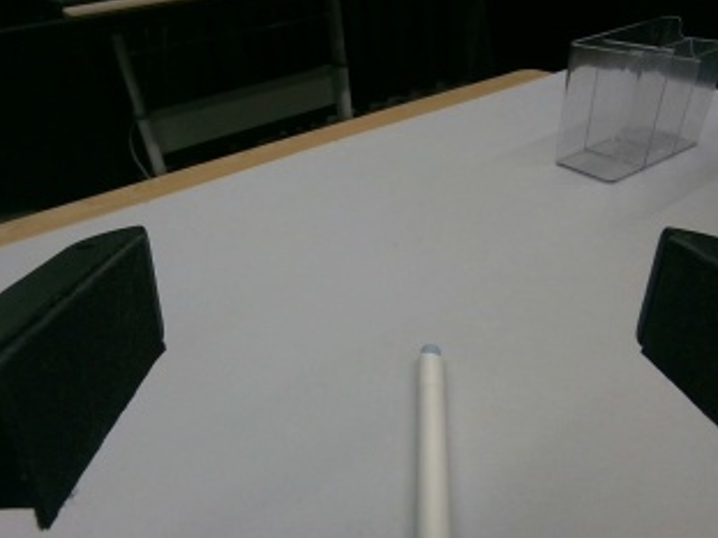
Query: Guess how far the pen at column 430, row 451 is from the lens.
Result: Close to 8.4 inches.
Query: what is distance of pixel column 294, row 329 to the camera
Result: It's 12.0 inches away.
Query: Report the point-to-point distance between pixel column 310, row 303 and the pen at column 430, row 451.
Result: Somewhere around 5.4 inches.
Query: Which of these is closer to the viewer: pixel column 490, row 54 or pixel column 294, row 213?
Result: Pretty sure it's pixel column 294, row 213.
Query: How far into the scene is pixel column 520, row 486, counting from the camera?
Result: Maybe 8.1 inches.
Query: Work out how much farther pixel column 310, row 303 lies from the camera than pixel column 301, row 430 does.
Result: 3.1 inches.
Query: Camera distance of pixel column 225, row 504?
Result: Maybe 8.4 inches.
Query: Any idea how far pixel column 520, row 486 is from pixel column 294, row 213?
Result: I'd say 11.1 inches.
